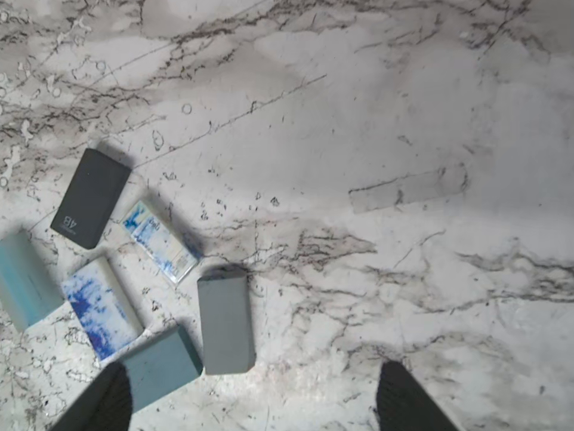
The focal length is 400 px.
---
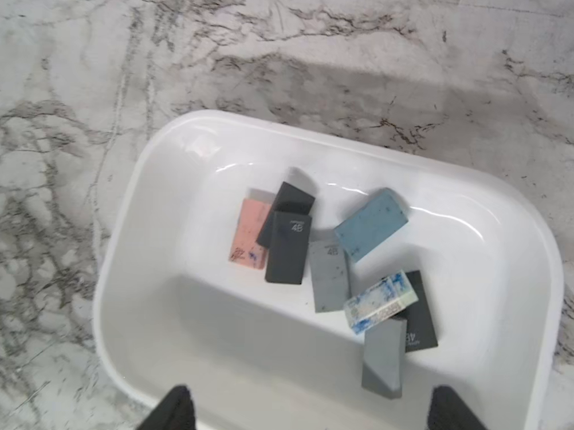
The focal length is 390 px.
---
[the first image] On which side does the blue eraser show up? Left
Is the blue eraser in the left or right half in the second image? Right
